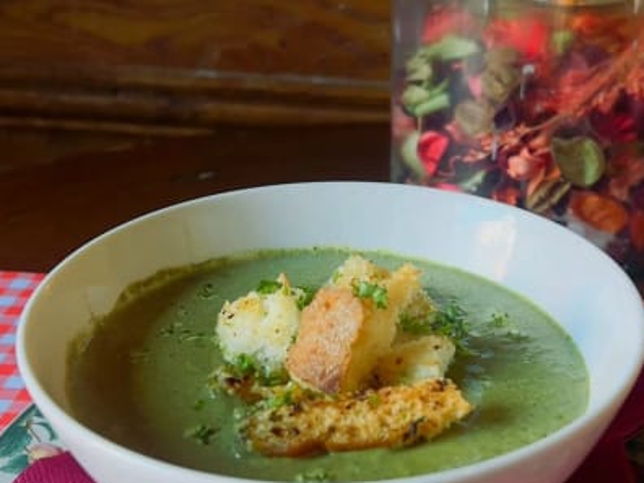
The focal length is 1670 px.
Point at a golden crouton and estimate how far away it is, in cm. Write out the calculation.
Pixel: (360, 420)
Edges: (248, 436), (470, 404)
Size in the image = sqrt((470 - 248)**2 + (436 - 404)**2) = 224 px
Physical size ~ 5.7 cm
Distance = focal length * physical size / size in the image = 1670 * 5.7 / 224 = 42.5 cm
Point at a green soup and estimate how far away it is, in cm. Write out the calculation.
Pixel: (200, 420)
Edges: (69, 366), (586, 376)
Size in the image = sqrt((586 - 69)**2 + (376 - 366)**2) = 517 px
Physical size ~ 14.4 cm
Distance = focal length * physical size / size in the image = 1670 * 14.4 / 517 = 46.5 cm
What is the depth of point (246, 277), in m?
0.525
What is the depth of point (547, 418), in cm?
44.7
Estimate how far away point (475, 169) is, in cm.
61.8
